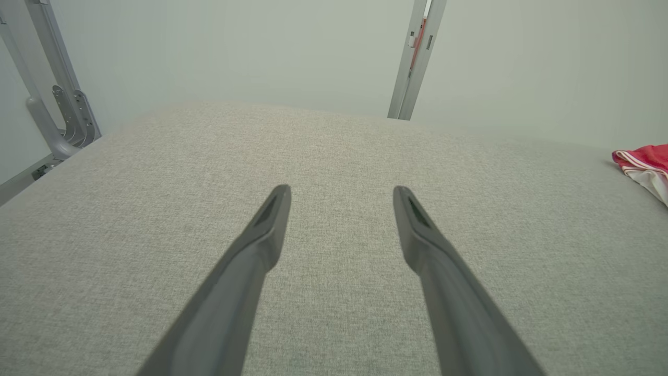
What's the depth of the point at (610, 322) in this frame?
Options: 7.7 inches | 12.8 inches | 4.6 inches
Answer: 7.7 inches
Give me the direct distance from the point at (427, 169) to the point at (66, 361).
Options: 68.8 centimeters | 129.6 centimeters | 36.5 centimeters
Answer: 36.5 centimeters
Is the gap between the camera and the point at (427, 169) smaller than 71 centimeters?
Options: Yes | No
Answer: Yes
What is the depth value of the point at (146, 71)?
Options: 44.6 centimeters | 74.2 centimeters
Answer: 74.2 centimeters
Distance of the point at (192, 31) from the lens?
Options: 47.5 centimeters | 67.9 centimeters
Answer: 67.9 centimeters
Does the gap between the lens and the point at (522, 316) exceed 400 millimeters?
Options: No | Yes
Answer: No
